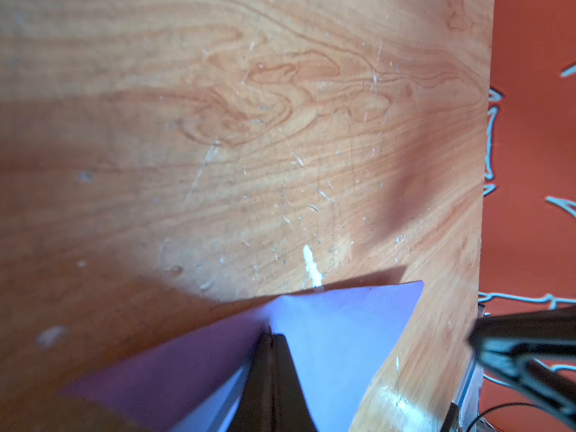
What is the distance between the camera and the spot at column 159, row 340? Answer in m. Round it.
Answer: 0.07 metres or so.
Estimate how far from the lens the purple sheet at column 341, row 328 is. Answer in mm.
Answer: It's 136 millimetres away.
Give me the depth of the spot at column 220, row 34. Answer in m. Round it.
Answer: 0.07 metres or so.
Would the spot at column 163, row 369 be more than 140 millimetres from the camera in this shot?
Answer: no
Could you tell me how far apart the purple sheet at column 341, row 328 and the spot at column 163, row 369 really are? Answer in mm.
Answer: Best guess: 94 millimetres.
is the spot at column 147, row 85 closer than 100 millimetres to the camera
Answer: yes
